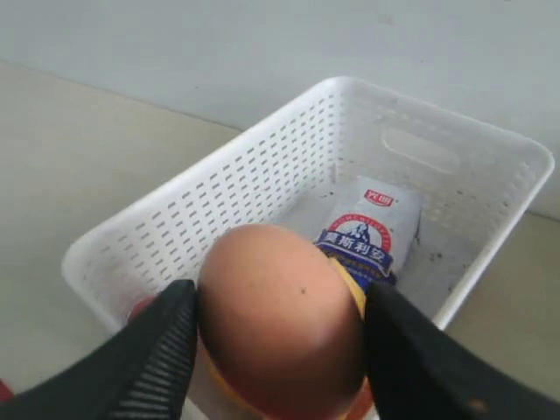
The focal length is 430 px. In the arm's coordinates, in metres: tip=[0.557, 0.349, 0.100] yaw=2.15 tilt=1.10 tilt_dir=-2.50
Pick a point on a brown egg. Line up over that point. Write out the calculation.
Brown egg: at (281, 324)
Going straight down, the gripper lands at: (276, 307)
Error right in the image ≈ 0.003 m
Error up in the image ≈ -0.014 m
Image right, in the arm's axes = (cos(yaw), sin(yaw)) = (cos(2.15), sin(2.15)) = (-0.547, 0.837)
Image up, in the arm's axes = (-sin(yaw), cos(yaw)) = (-0.837, -0.547)
Move = error right × image right + error up × image up = 0.003 × (-0.547, 0.837) + (-0.014) × (-0.837, -0.547) = (0.010, 0.010) m
Target = tip + move = (0.557, 0.349) + (0.010, 0.010) = (0.567, 0.359) m
Distance to move = √(0.010² + 0.010²) = 0.014 m
Lined up before the move (within 0.02 m)? 0.014 < 0.02, so yes
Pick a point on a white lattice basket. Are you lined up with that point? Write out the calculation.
White lattice basket: at (479, 174)
Going straight down, the gripper lands at: (276, 307)
Error right in the image ≈ 0.112 m
Error up in the image ≈ 0.123 m
Image right, in the arm's axes = (cos(yaw), sin(yaw)) = (cos(2.15), sin(2.15)) = (-0.547, 0.837)
Image up, in the arm's axes = (-sin(yaw), cos(yaw)) = (-0.837, -0.547)
Move = error right × image right + error up × image up = 0.112 × (-0.547, 0.837) + 0.123 × (-0.837, -0.547) = (-0.164, 0.026) m
Target = tip + move = (0.557, 0.349) + (-0.164, 0.026) = (0.393, 0.375) m
Distance to move = √((-0.164)² + 0.026²) = 0.166 m
Lined up (within 0.02 m)? 0.166 ≥ 0.02, so no
